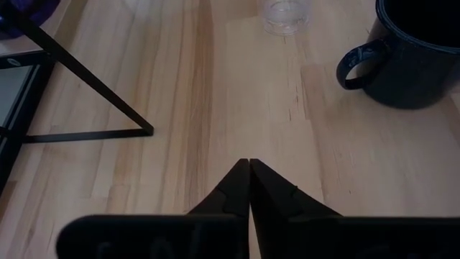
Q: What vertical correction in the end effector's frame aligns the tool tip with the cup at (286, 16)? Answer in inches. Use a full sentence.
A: The up/down offset of the cup at (286, 16) from the tool axis, in the tool frame, is 3.8 in up.
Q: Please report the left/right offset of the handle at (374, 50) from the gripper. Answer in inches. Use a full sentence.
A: The sideways correction needed to align the end effector with the handle at (374, 50) is 4.4 in to the right.
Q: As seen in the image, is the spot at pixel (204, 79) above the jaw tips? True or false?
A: True.
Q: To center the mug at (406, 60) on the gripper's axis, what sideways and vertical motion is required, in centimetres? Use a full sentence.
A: The alignment correction needed for the mug at (406, 60) in the end effector's frame is 12.9 cm to the right and 4.6 cm up.
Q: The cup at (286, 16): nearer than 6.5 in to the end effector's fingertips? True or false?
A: False.
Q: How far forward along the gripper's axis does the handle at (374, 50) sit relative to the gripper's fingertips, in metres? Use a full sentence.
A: Along the tool axis, the handle at (374, 50) sits beyond the tool tip by 0.111 m.
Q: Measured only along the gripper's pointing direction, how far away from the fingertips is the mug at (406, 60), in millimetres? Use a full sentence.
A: The approach-axis offset between the TCP and the mug at (406, 60) is 96 mm.
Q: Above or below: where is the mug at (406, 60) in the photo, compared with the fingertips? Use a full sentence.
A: The mug at (406, 60) appears above the fingertips in the photo.
